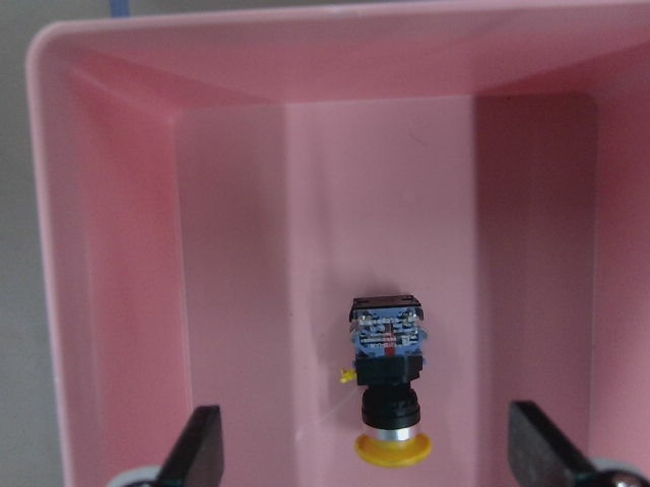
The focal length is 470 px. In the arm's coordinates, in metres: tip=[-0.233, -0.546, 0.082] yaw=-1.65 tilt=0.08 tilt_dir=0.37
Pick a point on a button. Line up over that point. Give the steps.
Button: pixel (390, 380)
Spot straight below the gripper: (358, 367)
Error right in the picture ≈ 0.015 m
Error up in the picture ≈ -0.007 m
Picture right, in the arm's axes = (cos(yaw), sin(yaw)) = (cos(-1.65), sin(-1.65)) = (-0.079, -0.997)
Picture up, in the arm's axes = (-sin(yaw), cos(yaw)) = (0.997, -0.079)
Move = error right × picture right + error up × picture up = 0.015 × (-0.079, -0.997) + (-0.007) × (0.997, -0.079) = (-0.008, -0.014) m
New position = tip + move = (-0.233, -0.546) + (-0.008, -0.014) = (-0.241, -0.560) m
Length of the move = √((-0.008)² + (-0.014)²) = 0.016 m
Lined up before moving (within 0.02 m)? 0.016 < 0.02, so yes
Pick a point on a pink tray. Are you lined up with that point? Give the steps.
Pink tray: pixel (51, 253)
Spot straight below the gripper: (358, 367)
Error right in the picture ≈ -0.104 m
Error up in the picture ≈ 0.057 m
Picture right, in the arm's axes = (cos(yaw), sin(yaw)) = (cos(-1.65), sin(-1.65)) = (-0.079, -0.997)
Picture up, in the arm's axes = (-sin(yaw), cos(yaw)) = (0.997, -0.079)
Move = error right × picture right + error up × picture up = -0.104 × (-0.079, -0.997) + 0.057 × (0.997, -0.079) = (0.065, 0.099) m
New position = tip + move = (-0.233, -0.546) + (0.065, 0.099) = (-0.168, -0.447) m
Length of the move = √(0.065² + 0.099²) = 0.118 m
Lined up (within 0.02 m)? 0.118 ≥ 0.02, so no
